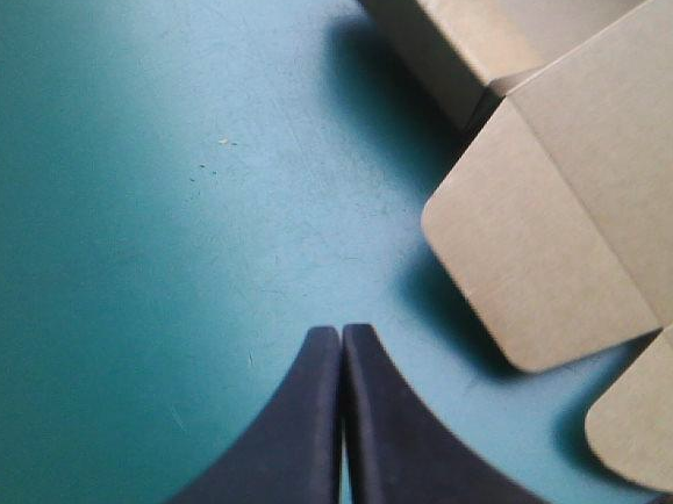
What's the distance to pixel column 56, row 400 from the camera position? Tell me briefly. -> Roughly 13.9 inches from the viewpoint.
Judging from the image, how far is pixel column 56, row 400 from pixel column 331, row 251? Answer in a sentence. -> It's about 7.6 inches.
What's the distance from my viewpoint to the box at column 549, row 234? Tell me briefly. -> Estimated at 12.7 inches.
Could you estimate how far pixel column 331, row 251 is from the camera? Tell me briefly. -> Depth: 15.6 inches.
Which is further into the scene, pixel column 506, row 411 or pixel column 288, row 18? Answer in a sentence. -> It's pixel column 288, row 18.
